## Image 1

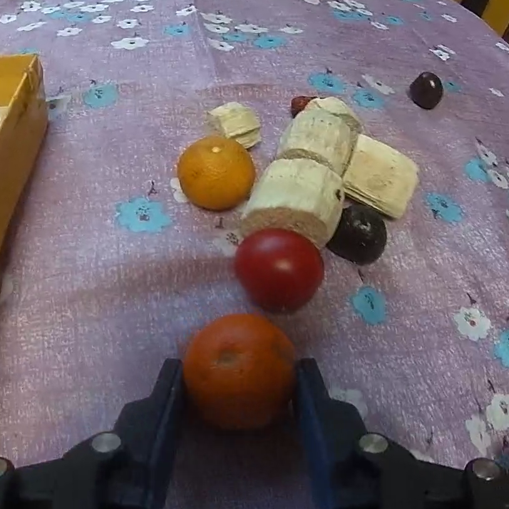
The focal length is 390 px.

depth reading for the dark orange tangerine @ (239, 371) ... 103 mm
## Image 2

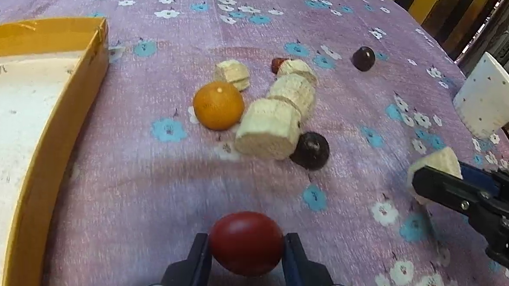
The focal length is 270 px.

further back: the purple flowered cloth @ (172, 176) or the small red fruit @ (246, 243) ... the purple flowered cloth
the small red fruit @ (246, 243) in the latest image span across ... 32 mm
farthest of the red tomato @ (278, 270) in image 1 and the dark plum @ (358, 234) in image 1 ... the dark plum
